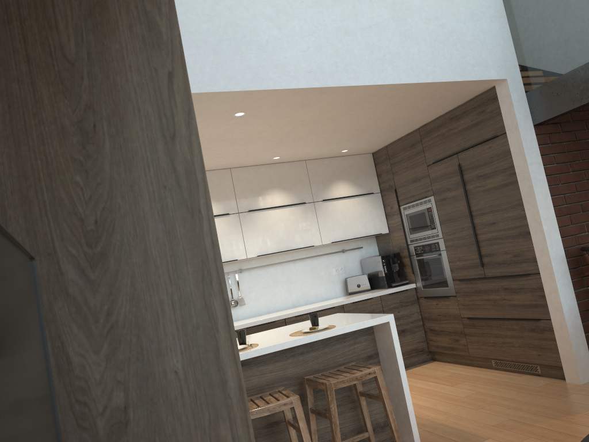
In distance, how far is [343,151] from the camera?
218 inches

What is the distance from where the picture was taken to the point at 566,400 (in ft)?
11.6

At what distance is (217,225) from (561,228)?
307 centimetres

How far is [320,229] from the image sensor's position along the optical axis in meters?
5.52

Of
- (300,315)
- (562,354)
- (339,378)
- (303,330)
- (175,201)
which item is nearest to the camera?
(175,201)

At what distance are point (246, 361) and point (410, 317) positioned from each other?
280 cm

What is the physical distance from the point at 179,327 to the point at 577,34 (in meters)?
4.05

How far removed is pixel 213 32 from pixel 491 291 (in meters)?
3.18

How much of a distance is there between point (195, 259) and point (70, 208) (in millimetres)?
137

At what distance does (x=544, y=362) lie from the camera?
409 centimetres

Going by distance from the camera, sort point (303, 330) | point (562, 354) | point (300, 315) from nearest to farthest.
point (303, 330), point (562, 354), point (300, 315)

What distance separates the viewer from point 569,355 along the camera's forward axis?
3.87 m

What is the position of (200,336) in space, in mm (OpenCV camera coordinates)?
(-101, 125, 549)

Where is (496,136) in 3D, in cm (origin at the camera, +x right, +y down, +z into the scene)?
(167, -69, 421)

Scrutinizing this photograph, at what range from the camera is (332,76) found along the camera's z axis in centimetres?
342

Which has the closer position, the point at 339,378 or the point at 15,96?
the point at 15,96

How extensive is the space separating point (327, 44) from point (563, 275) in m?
2.50

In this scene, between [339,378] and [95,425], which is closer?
[95,425]

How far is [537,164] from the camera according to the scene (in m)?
4.00

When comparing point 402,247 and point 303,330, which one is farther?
point 402,247

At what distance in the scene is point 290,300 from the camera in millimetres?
5609

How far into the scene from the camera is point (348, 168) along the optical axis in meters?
5.78

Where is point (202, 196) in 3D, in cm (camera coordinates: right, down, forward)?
(-10, -3, 57)
